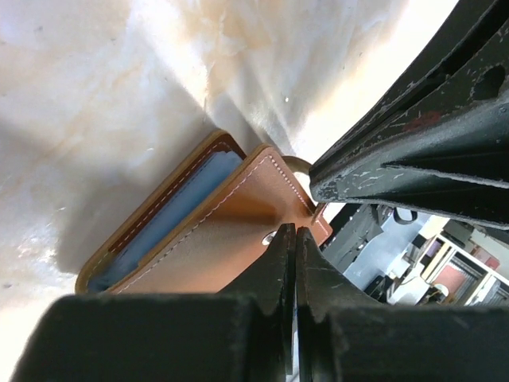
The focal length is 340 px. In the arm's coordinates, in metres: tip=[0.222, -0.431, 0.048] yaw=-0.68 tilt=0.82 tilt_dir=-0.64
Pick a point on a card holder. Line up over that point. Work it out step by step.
Card holder: pixel (207, 248)
Spot straight below the gripper: (245, 197)
Offset right in the picture ≈ -0.034 m
Offset up in the picture ≈ 0.016 m, after correcting for the viewing angle (in raw pixels, the point is below the landing spot)
Picture right, in the arm's axes = (cos(yaw), sin(yaw)) = (cos(-0.68), sin(-0.68)) = (0.778, -0.629)
Picture up, in the arm's axes = (-sin(yaw), cos(yaw)) = (0.629, 0.778)
Move = offset right * picture right + offset up * picture up = -0.034 * (0.778, -0.629) + 0.016 * (0.629, 0.778) = (-0.016, 0.034) m
Goal = tip + move = (0.222, -0.431) + (-0.016, 0.034) = (0.206, -0.397) m
Length of the move = sqrt((-0.016)^2 + 0.034^2) = 0.038 m
Lined up to begin with (within 0.02 m)? 0.038 >= 0.02, so no
